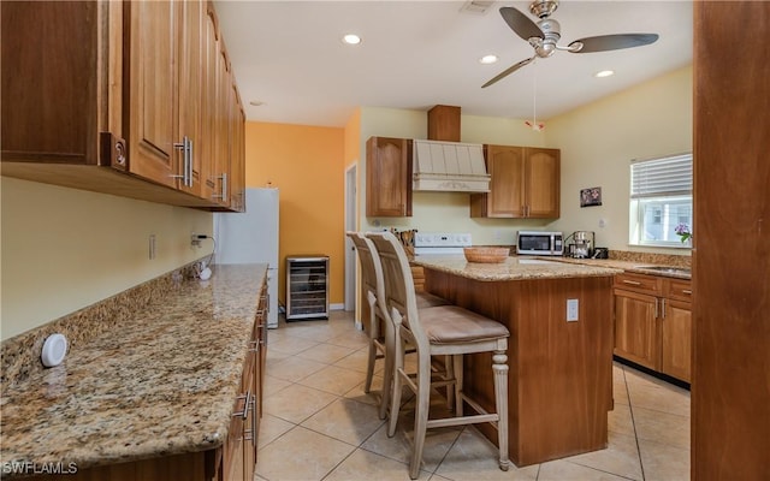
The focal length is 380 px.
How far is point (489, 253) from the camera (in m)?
2.35
